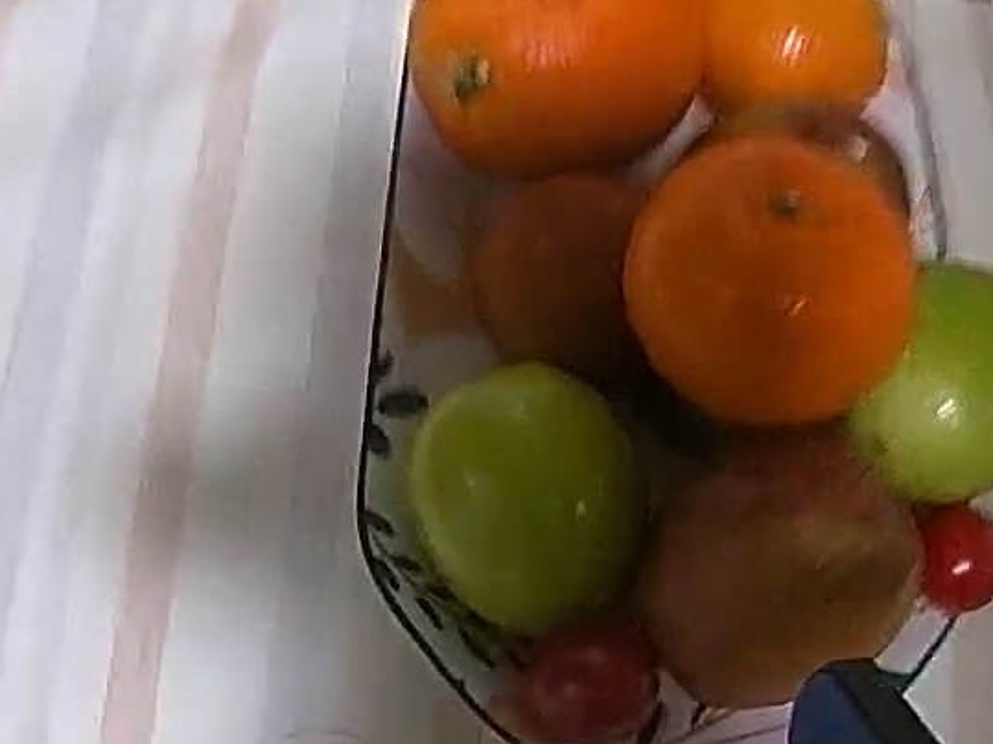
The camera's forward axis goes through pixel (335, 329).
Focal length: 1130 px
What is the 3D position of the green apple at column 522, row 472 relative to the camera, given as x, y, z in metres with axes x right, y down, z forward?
[0.036, 0.026, 0.236]
